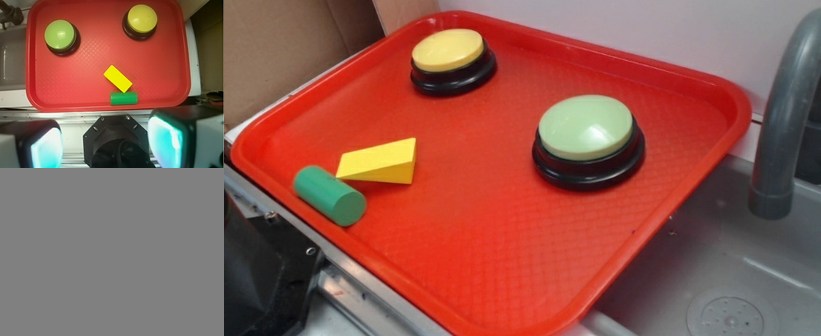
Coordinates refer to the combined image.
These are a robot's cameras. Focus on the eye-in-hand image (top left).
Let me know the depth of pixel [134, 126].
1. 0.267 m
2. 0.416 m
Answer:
1
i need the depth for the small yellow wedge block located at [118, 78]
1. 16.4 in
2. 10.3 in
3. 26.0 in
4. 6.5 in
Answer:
2
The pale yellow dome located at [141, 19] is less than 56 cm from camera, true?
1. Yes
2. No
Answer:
1
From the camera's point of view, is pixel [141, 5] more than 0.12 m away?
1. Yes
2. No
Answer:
1
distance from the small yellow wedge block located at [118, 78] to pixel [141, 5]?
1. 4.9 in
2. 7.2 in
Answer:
2
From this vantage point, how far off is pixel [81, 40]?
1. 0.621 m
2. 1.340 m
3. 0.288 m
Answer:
3
